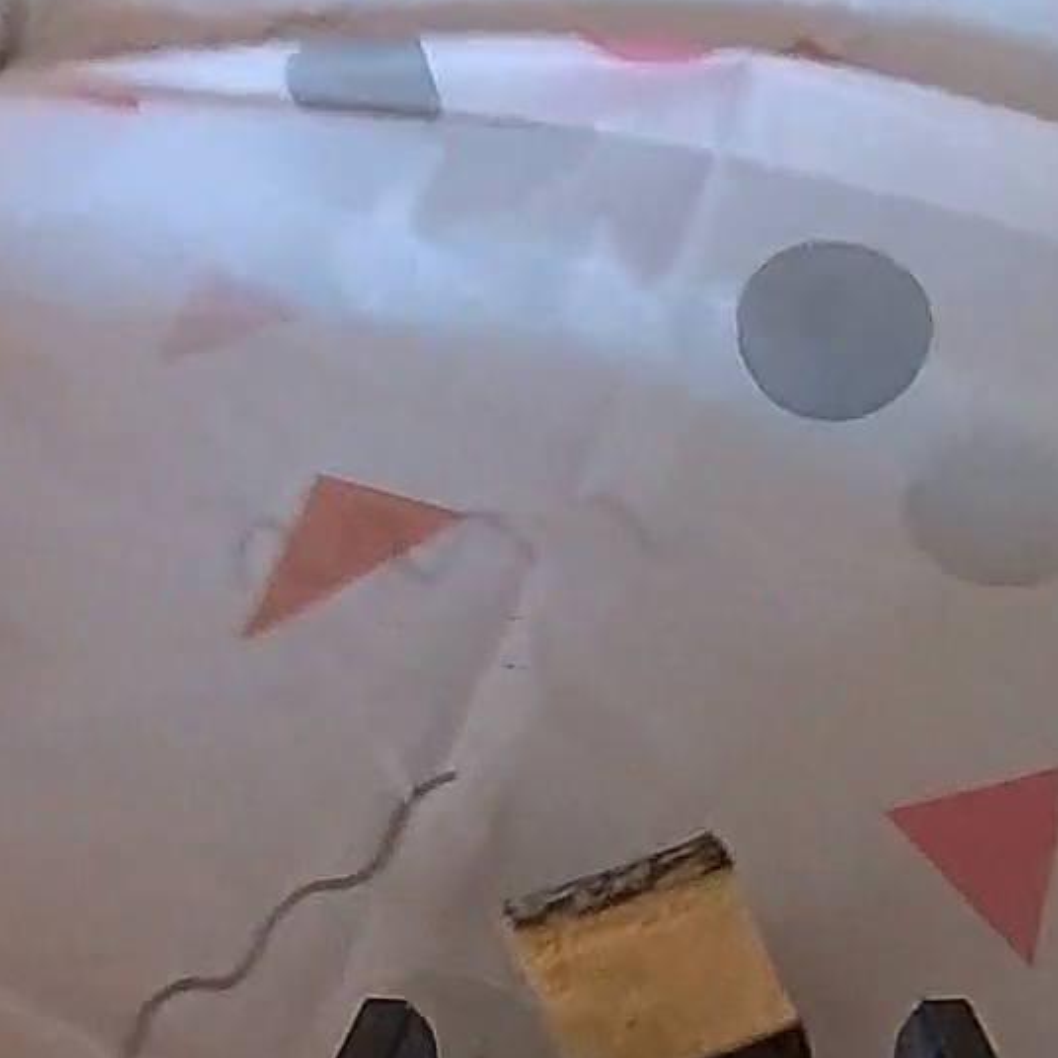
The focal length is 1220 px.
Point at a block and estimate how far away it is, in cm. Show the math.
Pixel: (662, 1001)
Edge pixels: (559, 1050), (770, 956)
Span in pixels = √((770 − 559)² + (1050 − 956)²) = 231 px
Actual span ≈ 2.3 cm
Distance = focal length × actual span ÷ span in pixels = 1220 × 2.3 ÷ 231 = 12.1 cm
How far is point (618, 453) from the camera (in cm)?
18.4
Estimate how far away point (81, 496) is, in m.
0.183
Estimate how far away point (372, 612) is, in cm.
17.3
